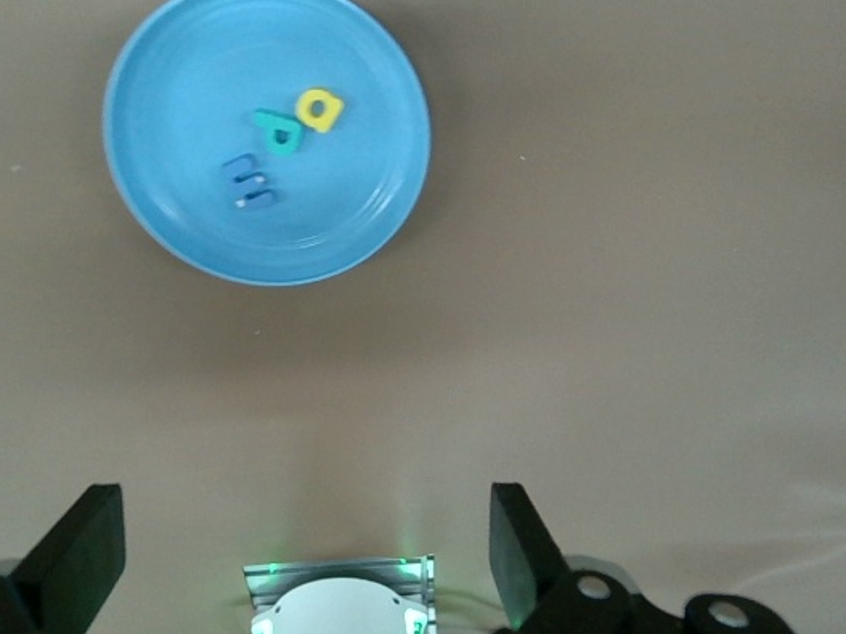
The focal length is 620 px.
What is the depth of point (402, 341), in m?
0.489
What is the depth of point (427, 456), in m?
0.554
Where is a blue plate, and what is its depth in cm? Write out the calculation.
Position in the image: (238, 45)
Edges: (105, 130), (427, 130)
Apparent span = 427 − 105 = 322 px
True span ≈ 19.4 cm
Depth = focal length × true span ÷ apparent span = 620 × 19.4 ÷ 322 = 37.4 cm
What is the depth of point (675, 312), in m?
0.486
